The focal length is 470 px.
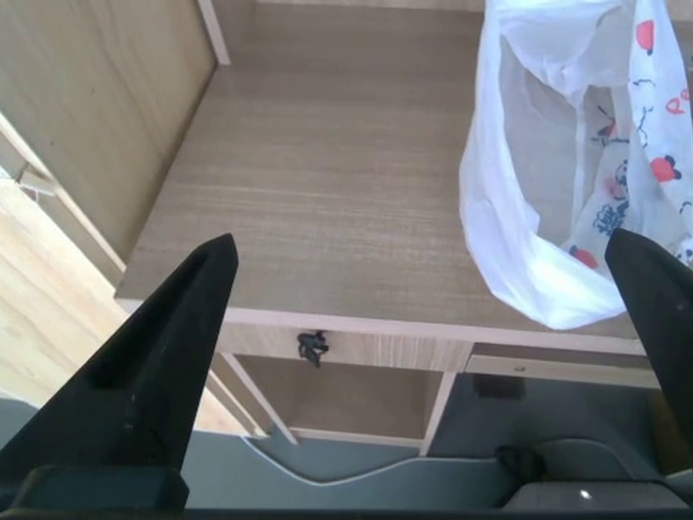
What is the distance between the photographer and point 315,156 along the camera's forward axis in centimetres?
48.9

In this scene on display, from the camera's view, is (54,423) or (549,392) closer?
(54,423)

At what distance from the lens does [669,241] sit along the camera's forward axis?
351 millimetres

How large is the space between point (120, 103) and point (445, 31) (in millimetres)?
397

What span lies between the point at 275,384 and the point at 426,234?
45.2cm

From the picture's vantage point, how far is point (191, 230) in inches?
17.47

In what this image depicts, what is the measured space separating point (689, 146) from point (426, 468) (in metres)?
0.781

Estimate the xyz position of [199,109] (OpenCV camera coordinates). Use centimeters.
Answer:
(-15.9, -16.4, 53.9)

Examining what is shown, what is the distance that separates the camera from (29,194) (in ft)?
1.166

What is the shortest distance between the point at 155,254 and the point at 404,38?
0.398 metres

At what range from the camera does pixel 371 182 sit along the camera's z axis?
18.36 inches

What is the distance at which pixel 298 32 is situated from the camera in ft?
2.028

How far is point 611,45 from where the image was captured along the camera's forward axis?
455 millimetres

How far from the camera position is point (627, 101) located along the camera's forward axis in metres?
0.427

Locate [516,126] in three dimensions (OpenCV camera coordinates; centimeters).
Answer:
(17.6, -13.8, 49.6)

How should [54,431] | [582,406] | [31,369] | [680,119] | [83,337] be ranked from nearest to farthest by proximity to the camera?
1. [54,431]
2. [680,119]
3. [83,337]
4. [31,369]
5. [582,406]

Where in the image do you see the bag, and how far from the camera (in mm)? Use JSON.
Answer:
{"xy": [578, 159], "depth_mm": 466}

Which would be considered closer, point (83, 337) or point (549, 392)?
point (83, 337)
